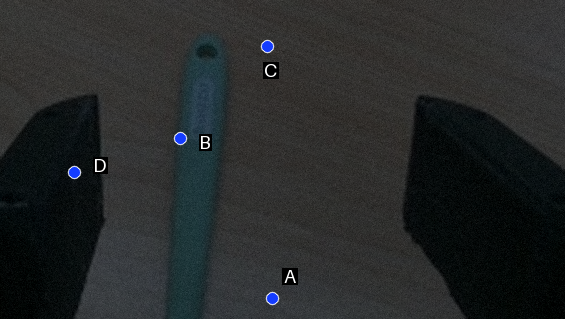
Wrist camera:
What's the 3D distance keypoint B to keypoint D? about 4.4 inches
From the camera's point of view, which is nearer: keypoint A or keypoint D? keypoint D
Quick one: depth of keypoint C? about 8.7 inches
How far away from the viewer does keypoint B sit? about 7.7 inches
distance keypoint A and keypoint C about 3.6 inches
